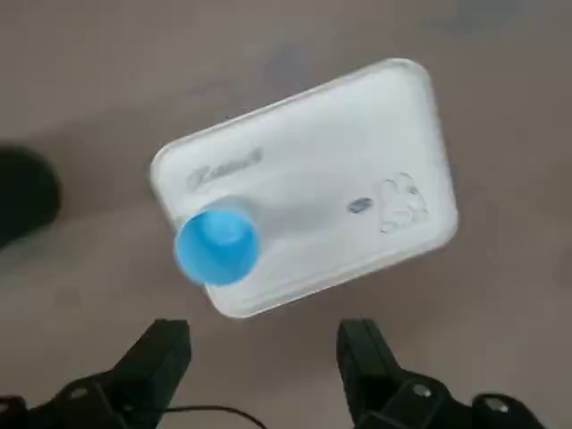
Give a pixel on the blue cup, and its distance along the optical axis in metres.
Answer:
(218, 245), 0.385 metres

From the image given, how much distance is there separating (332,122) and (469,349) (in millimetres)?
364

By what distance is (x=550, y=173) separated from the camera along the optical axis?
411 millimetres

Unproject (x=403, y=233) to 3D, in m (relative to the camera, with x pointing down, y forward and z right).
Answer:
(0.019, 0.416, 0.138)

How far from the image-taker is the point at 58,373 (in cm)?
43.1

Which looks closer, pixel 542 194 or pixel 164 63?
pixel 164 63

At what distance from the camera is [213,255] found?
0.365 meters

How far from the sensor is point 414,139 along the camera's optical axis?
1.262ft

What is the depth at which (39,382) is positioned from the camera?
1.419 feet

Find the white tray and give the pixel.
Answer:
(304, 189)

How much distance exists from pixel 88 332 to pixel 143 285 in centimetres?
9.5

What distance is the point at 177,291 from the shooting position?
16.27 inches

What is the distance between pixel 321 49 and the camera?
35.1 cm

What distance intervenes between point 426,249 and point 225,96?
29.3 cm

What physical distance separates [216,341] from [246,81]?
0.312 meters

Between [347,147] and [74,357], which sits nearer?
[347,147]

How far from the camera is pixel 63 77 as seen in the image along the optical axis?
338 mm

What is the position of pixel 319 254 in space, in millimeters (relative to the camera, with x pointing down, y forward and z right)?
(43, 414, 37)

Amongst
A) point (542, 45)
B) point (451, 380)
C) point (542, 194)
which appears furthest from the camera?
point (451, 380)
